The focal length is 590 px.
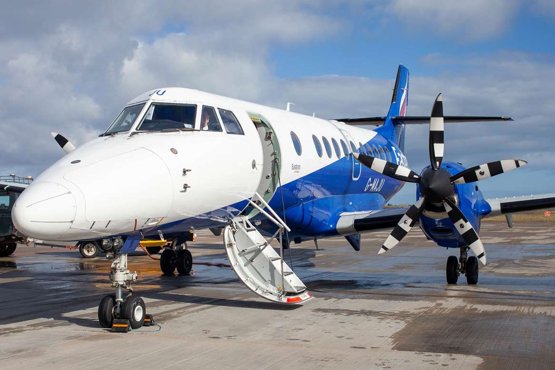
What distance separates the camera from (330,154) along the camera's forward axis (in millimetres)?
13613

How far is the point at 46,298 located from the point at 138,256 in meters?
9.73

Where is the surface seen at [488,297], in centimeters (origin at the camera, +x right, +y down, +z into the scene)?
(403, 214, 1133)

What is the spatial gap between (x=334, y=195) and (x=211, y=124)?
16.2 ft

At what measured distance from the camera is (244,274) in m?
9.69

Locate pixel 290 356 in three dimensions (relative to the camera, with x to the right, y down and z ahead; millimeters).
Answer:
(145, 1967, 6789)

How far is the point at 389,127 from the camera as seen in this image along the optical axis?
20.6m

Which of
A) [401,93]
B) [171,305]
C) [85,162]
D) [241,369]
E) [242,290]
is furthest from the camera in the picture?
[401,93]

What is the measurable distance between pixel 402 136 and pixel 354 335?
49.1 ft

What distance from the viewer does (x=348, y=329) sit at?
830 cm

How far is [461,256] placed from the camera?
506 inches

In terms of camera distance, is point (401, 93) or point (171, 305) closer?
point (171, 305)

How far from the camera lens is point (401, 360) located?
658cm

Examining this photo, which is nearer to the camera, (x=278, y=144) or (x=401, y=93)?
(x=278, y=144)

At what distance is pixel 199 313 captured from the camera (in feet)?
31.6

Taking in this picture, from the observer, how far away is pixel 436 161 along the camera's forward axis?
38.8 ft

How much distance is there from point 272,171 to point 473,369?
19.2ft

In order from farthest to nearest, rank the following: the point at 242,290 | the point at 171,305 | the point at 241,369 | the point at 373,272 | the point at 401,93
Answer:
the point at 401,93
the point at 373,272
the point at 242,290
the point at 171,305
the point at 241,369

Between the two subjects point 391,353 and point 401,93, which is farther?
point 401,93

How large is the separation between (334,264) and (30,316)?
10537 millimetres

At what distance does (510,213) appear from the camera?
526 inches

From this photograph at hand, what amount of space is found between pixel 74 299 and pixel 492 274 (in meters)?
10.3

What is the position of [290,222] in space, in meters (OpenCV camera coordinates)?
(0.26, 0.78, 12.15)
